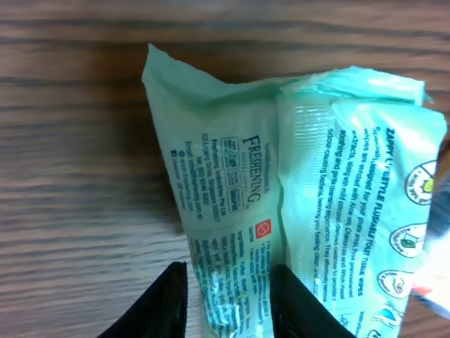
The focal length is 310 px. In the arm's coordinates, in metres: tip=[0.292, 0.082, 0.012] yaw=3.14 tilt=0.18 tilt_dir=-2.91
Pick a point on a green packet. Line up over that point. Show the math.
Green packet: at (300, 154)
Where the gripper would land: (231, 279)
Gap right in the image ≈ 0.021 m
Gap up in the image ≈ 0.039 m
Image right, in the arm's axes = (cos(yaw), sin(yaw)) = (cos(3.14), sin(3.14)) = (-1.000, 0.002)
Image up, in the arm's axes = (-sin(yaw), cos(yaw)) = (-0.002, -1.000)
Move = gap right × image right + gap up × image up = 0.021 × (-1.000, 0.002) + 0.039 × (-0.002, -1.000) = (-0.021, -0.039) m
New position = tip + move = (0.292, 0.082) + (-0.021, -0.039) = (0.271, 0.043) m
Distance to move = √((-0.021)² + (-0.039)²) = 0.044 m
Lined up to begin with (within 0.02 m)? 0.044 ≥ 0.02, so no
